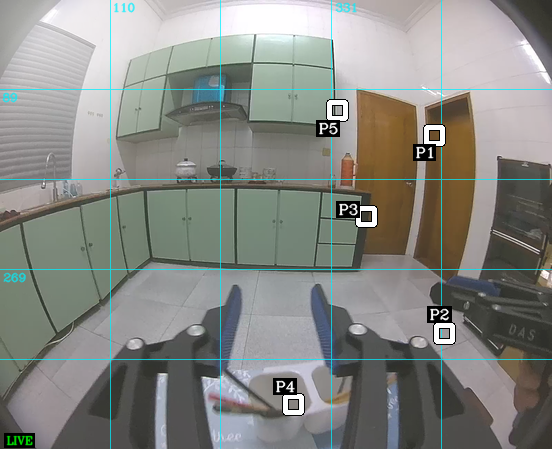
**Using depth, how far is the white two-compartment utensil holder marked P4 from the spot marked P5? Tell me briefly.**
Approximately 2.6 metres.

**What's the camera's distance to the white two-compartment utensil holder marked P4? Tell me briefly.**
0.2 metres or so.

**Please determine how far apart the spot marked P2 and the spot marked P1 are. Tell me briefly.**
Approximately 2.3 metres.

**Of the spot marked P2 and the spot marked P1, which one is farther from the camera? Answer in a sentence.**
The spot marked P1 is deeper.

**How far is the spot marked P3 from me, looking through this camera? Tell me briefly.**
Roughly 1.8 metres from the viewpoint.

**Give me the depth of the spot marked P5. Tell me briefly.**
Estimated at 2.0 metres.

